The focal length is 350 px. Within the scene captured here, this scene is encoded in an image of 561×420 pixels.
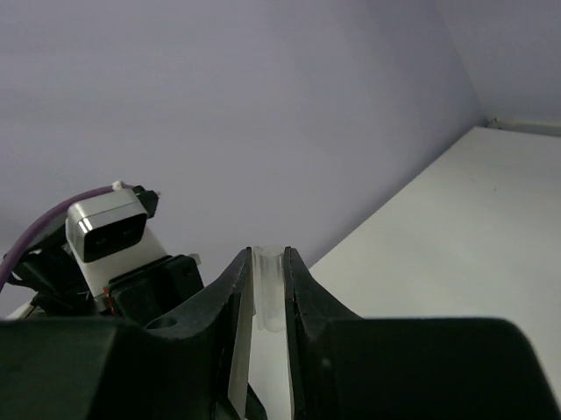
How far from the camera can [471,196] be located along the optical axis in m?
0.60

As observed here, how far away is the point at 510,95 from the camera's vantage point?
650mm

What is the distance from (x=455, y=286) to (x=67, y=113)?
65.4 centimetres

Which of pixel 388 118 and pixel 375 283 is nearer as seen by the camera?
pixel 375 283

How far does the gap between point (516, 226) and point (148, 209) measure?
50.3cm

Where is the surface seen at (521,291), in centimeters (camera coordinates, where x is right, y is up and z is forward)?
(29.5, -9.8, 42.3)

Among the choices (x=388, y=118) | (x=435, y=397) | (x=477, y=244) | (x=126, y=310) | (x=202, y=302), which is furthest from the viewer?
(x=388, y=118)

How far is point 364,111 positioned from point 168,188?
0.40 m

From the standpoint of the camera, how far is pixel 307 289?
0.319ft

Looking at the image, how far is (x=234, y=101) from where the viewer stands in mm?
618

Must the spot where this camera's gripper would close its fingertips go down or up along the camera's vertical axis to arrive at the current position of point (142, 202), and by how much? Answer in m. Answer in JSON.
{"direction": "up", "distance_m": 0.026}

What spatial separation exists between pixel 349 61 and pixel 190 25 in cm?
28.8

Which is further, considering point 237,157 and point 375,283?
point 237,157

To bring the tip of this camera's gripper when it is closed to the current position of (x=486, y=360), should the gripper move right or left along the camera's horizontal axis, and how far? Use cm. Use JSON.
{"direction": "right", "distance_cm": 2.4}

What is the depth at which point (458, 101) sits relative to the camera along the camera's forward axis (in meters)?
0.72

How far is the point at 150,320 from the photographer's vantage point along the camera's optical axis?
0.23 m

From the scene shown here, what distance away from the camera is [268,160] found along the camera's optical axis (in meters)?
0.67

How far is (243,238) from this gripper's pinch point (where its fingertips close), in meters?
0.56

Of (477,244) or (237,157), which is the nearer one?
(477,244)

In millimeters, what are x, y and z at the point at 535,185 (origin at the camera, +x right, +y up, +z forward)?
(389, 43, 528)

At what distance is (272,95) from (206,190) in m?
0.21

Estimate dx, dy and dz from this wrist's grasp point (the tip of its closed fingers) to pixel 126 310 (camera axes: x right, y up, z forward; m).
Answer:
(-0.095, -0.044, 0.073)

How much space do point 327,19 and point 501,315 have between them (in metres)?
0.54

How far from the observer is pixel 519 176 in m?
0.56

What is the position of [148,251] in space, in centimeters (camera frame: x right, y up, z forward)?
(-10.0, -2.9, 25.8)

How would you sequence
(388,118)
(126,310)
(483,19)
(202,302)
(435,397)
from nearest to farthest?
(435,397), (202,302), (126,310), (483,19), (388,118)

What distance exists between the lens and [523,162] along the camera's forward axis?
578 millimetres
